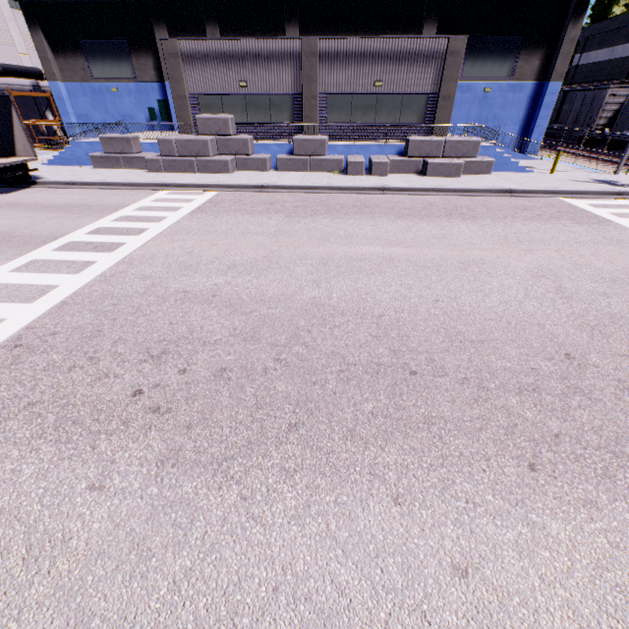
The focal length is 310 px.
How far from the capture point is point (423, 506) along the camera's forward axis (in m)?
3.32

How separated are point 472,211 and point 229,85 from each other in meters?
16.2

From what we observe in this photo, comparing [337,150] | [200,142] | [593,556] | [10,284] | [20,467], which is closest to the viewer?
[593,556]

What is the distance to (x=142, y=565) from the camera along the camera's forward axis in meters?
2.88

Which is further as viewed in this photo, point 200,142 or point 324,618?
point 200,142

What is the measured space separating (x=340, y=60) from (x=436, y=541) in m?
22.3

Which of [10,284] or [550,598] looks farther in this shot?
[10,284]

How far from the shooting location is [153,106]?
88.5 feet

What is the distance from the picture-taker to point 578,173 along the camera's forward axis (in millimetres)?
18672

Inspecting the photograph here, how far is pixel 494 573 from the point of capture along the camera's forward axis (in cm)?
284

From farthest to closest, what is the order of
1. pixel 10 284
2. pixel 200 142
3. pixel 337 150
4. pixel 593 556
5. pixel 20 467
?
1. pixel 337 150
2. pixel 200 142
3. pixel 10 284
4. pixel 20 467
5. pixel 593 556

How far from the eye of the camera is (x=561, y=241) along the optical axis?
9.92 metres

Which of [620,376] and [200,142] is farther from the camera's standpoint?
[200,142]

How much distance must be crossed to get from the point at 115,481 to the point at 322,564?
8.00 feet

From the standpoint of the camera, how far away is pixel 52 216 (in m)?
12.0

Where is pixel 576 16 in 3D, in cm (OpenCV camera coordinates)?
(1815, -2067, 2180)

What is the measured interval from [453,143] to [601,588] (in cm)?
1957

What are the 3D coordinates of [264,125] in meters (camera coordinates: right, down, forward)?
(-3.15, -12.00, 19.95)

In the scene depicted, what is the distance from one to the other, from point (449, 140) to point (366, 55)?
6.75 meters

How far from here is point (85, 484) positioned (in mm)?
3506

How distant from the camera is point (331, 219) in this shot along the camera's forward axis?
11766 mm

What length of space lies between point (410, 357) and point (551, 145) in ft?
124

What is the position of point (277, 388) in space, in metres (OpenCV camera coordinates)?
(-0.55, 1.11, 4.70)
